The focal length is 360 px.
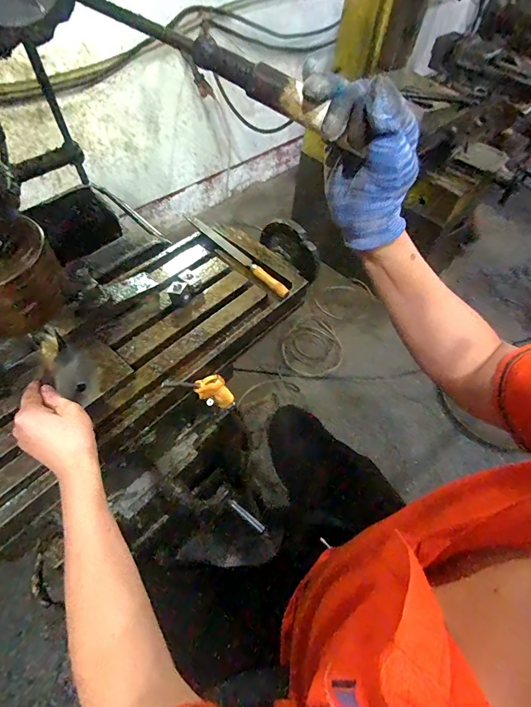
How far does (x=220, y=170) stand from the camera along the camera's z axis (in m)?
2.086

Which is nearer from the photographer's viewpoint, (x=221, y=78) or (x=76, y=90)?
(x=76, y=90)

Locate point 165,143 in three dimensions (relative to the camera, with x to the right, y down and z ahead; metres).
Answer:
(-0.480, -1.012, 1.750)

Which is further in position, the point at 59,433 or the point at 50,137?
the point at 50,137

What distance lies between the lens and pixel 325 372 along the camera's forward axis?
1601 mm

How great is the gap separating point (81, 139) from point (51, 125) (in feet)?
0.425

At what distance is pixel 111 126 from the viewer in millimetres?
1498

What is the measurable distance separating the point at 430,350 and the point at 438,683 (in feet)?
0.956

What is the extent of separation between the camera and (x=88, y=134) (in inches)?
56.58

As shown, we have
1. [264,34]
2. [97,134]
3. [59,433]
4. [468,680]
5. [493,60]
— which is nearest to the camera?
[468,680]

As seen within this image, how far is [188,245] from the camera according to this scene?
2.262ft

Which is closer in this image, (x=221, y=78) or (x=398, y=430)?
(x=398, y=430)

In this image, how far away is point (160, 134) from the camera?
1694mm

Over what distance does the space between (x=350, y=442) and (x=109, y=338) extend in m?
1.210

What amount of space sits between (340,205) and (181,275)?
14.05 inches

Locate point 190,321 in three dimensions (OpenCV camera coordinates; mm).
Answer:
(-122, -51, 584)

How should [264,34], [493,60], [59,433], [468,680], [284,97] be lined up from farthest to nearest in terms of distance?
[264,34] → [493,60] → [59,433] → [284,97] → [468,680]

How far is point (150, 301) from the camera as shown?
591 millimetres

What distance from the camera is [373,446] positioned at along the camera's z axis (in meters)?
1.496

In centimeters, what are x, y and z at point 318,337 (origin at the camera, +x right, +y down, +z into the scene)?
(24.3, -7.0, 163.3)

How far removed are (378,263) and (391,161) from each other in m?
0.102

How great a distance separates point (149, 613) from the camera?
0.310m

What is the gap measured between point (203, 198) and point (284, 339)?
106.8 centimetres
